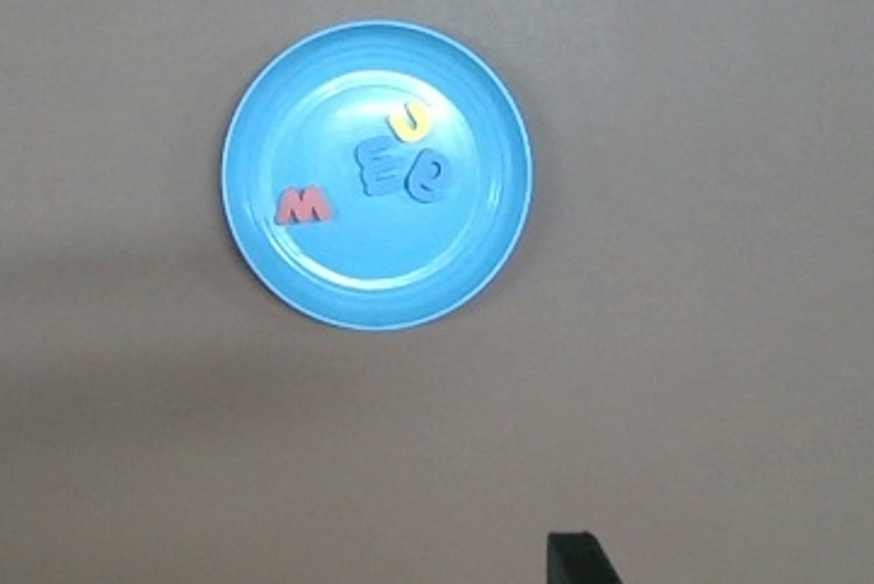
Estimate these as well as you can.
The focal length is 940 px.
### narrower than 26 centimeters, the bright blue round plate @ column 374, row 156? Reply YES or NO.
YES

